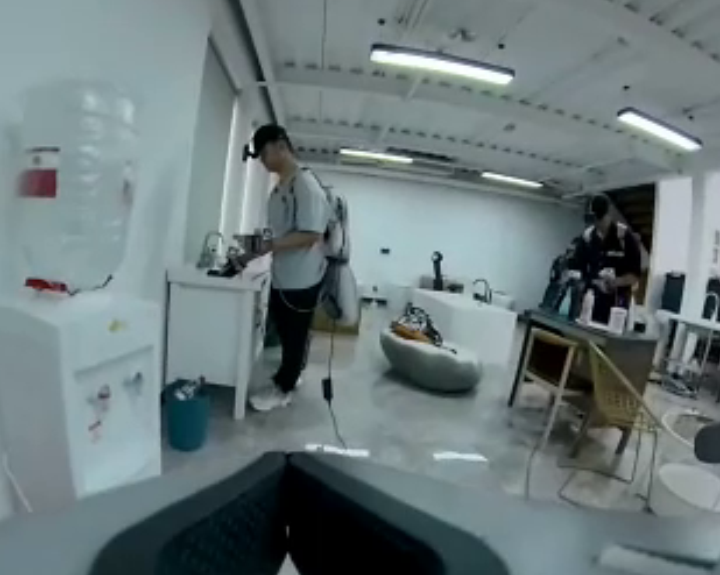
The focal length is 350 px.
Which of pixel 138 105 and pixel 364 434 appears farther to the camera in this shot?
pixel 364 434

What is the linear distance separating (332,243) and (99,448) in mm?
1500

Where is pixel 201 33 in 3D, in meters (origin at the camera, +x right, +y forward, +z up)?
(-0.837, 1.595, 1.472)

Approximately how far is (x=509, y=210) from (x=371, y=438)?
4283mm

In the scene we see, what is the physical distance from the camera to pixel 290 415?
191.5 centimetres

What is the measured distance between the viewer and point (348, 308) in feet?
6.719

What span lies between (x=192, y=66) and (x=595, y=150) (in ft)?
16.044

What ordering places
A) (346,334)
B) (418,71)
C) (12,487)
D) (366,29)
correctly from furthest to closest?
(346,334)
(418,71)
(366,29)
(12,487)

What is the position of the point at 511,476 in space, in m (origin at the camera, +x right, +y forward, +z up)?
(0.775, 1.623, -0.917)

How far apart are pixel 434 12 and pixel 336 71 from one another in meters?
1.326

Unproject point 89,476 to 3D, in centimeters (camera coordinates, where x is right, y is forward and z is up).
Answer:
(-53.9, 54.0, -40.7)

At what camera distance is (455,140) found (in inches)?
179.70

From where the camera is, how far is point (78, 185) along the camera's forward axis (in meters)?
0.514

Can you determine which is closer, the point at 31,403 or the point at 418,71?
the point at 31,403

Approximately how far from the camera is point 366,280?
4.916 meters

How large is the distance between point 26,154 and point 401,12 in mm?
2762

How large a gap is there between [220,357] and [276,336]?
1229 millimetres

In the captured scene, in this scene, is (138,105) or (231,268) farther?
(231,268)

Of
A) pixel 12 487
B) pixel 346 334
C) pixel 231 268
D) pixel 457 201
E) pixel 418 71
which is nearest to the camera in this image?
pixel 12 487

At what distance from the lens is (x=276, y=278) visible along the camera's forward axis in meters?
1.855

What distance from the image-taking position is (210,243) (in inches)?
83.33

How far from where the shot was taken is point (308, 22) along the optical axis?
2446 mm

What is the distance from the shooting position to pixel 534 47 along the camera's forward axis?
2.510m
